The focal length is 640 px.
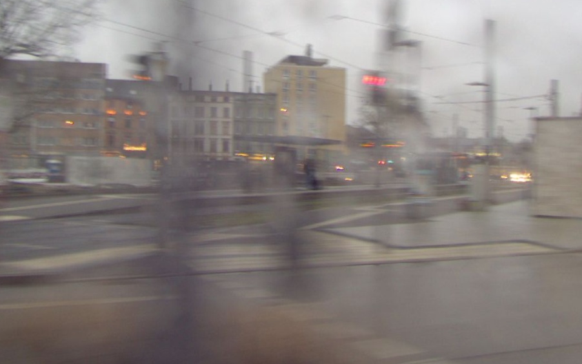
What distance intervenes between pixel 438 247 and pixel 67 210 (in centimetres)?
1152

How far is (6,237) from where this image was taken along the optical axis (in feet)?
41.2

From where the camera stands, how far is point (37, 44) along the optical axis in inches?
1802

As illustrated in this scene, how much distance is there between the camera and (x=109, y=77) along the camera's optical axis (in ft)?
36.5

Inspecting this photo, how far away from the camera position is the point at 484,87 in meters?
25.8

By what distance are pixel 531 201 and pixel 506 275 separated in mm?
11711

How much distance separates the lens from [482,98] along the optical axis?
25.9 metres

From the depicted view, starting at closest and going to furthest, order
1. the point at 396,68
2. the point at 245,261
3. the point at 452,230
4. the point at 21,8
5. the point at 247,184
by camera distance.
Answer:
the point at 247,184, the point at 245,261, the point at 396,68, the point at 452,230, the point at 21,8

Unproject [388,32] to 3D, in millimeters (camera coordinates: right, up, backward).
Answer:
(1777, 2631, -11720)

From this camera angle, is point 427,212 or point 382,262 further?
point 427,212

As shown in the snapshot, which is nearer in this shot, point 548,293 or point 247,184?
point 247,184

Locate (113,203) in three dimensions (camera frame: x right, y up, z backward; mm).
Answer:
(-5851, -683, -20594)

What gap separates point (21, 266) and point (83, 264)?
99 centimetres

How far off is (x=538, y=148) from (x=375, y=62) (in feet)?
32.8

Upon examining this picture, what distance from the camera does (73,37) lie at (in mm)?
47815

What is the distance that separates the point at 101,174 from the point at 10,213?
18738mm

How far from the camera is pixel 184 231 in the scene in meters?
2.93

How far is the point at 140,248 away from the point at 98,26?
152 inches

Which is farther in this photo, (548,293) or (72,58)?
(72,58)

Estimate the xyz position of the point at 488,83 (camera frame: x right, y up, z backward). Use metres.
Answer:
(7.78, 3.78, -25.76)

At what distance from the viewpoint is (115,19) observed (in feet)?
36.4

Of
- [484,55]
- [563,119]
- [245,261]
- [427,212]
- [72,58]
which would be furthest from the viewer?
[72,58]

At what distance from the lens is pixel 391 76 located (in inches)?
444
